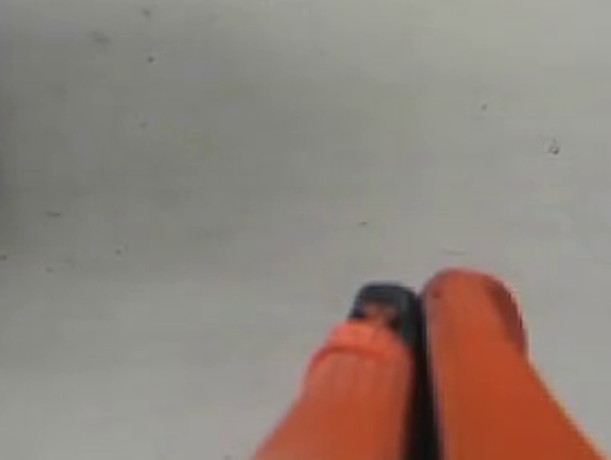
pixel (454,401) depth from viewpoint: 9 centimetres
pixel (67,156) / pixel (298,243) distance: 11 centimetres
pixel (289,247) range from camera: 38 centimetres
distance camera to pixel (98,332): 37 centimetres
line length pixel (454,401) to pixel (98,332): 29 centimetres
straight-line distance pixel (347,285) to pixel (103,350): 8 centimetres
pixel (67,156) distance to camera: 43 centimetres
